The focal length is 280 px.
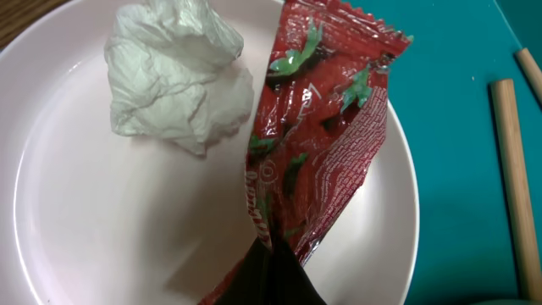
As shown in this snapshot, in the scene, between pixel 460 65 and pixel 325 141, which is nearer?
pixel 325 141

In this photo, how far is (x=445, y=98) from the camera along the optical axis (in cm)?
12.8

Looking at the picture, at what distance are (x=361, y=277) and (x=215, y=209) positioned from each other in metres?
0.07

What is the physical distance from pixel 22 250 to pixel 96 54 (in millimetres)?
92

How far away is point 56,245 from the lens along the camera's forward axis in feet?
0.40

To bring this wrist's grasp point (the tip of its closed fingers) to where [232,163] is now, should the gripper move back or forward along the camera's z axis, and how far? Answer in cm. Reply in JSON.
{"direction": "forward", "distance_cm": 3.0}

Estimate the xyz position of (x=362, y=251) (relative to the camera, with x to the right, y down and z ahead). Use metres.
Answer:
(0.039, 0.042, 0.119)

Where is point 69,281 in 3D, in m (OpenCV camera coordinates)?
(-0.092, 0.058, 0.124)

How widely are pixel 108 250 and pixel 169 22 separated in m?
0.10

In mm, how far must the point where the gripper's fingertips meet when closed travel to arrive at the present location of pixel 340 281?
47

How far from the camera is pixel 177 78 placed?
100 millimetres

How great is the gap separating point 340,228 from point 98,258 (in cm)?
11.1

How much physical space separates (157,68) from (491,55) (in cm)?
14.7

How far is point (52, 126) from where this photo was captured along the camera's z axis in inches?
4.63

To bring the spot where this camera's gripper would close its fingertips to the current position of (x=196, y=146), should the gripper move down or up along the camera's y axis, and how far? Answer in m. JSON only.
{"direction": "up", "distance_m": 0.037}

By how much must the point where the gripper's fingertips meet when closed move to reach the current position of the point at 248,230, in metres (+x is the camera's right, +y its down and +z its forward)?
(-0.010, 0.001, 0.030)

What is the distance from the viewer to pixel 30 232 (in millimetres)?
120

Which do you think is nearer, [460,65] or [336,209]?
[336,209]

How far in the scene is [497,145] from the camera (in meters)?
0.13

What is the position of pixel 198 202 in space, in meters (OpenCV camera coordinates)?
(-0.033, 0.022, 0.125)

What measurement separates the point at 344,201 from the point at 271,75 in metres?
0.05

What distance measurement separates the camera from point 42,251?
0.401 ft

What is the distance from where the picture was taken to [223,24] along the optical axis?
0.10 meters

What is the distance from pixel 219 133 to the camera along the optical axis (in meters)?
0.12

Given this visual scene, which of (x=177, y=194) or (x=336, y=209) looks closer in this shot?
(x=336, y=209)
